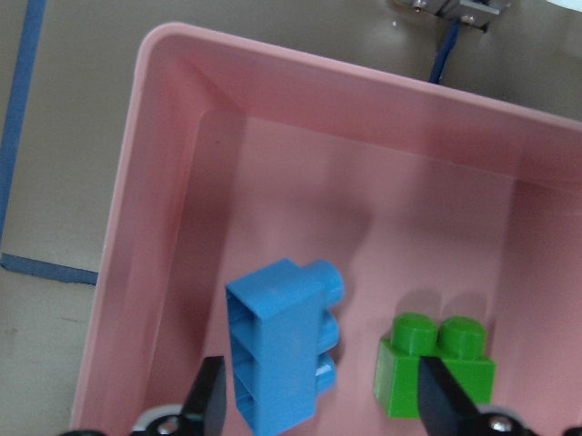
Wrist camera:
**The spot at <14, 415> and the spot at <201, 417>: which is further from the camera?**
the spot at <14, 415>

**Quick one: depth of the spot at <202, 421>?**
116 millimetres

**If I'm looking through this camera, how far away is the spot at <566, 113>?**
281 millimetres

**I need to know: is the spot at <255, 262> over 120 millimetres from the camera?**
yes

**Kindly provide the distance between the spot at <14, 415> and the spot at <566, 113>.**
410 millimetres

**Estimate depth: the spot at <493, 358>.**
286 millimetres

